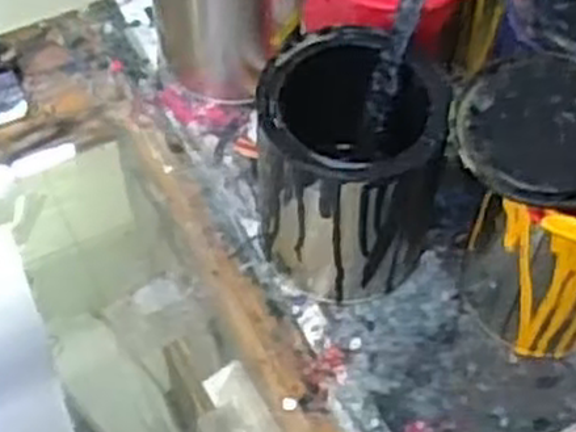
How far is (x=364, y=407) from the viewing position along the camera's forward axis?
60.9 cm

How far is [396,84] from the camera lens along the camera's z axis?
58.2cm

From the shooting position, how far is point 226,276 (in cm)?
66.1

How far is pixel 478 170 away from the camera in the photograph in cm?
52.6

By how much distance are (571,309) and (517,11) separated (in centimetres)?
17.5

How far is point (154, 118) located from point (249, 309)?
6.61 inches

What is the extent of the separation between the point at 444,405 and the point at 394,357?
0.141ft

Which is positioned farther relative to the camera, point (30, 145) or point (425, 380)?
point (30, 145)

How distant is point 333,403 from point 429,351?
71mm

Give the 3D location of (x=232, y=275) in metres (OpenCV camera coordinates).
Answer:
(-0.036, 0.039, 0.663)

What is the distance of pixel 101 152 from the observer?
713mm

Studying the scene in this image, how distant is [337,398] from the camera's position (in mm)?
611

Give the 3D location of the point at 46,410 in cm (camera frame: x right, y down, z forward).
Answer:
(-18.0, 14.5, 75.0)

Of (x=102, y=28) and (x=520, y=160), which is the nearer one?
(x=520, y=160)

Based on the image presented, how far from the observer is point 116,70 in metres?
0.75

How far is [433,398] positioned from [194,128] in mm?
252

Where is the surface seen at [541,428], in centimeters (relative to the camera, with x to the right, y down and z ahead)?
(15.5, 13.0, 60.6)

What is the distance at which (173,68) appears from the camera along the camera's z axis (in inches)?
28.98

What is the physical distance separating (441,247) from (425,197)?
0.287 ft

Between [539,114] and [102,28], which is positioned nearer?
[539,114]

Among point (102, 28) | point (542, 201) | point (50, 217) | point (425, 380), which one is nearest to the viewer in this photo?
point (542, 201)

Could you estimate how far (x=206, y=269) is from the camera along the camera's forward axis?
66.1 centimetres

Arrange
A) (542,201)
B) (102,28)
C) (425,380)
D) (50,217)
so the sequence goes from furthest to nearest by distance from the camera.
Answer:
(102,28) > (50,217) > (425,380) > (542,201)
